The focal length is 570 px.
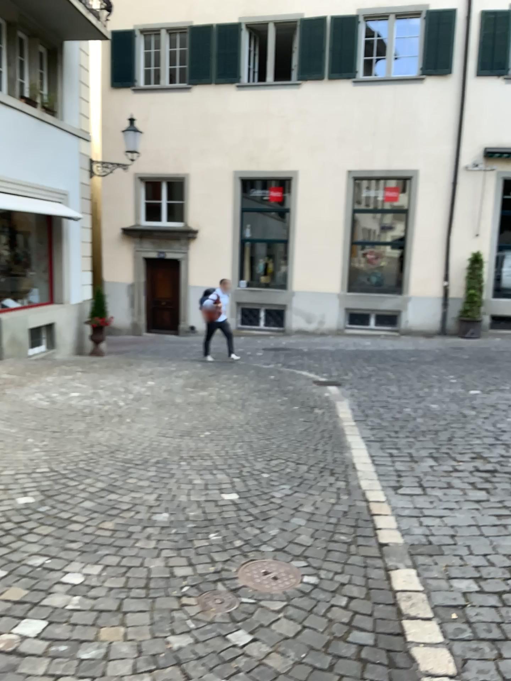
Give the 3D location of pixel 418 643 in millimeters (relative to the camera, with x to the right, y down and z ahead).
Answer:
(628, 1190, 2225)

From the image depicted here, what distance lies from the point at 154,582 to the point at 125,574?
0.16 m

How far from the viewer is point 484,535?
3156 millimetres

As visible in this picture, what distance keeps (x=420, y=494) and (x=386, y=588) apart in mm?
1281

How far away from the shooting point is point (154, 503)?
11.6ft

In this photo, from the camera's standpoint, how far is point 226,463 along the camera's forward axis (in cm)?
439

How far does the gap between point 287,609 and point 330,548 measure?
0.64 m

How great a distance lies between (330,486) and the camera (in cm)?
394

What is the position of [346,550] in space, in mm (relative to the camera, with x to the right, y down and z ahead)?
(467, 1108, 2982)

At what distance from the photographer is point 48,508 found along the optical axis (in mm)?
3367

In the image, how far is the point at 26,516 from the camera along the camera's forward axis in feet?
10.6

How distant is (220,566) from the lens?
2.76 meters

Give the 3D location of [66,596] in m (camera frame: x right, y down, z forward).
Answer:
(-0.81, 1.10, 2.44)

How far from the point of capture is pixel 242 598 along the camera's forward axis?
2.49 meters

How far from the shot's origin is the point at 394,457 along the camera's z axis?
181 inches
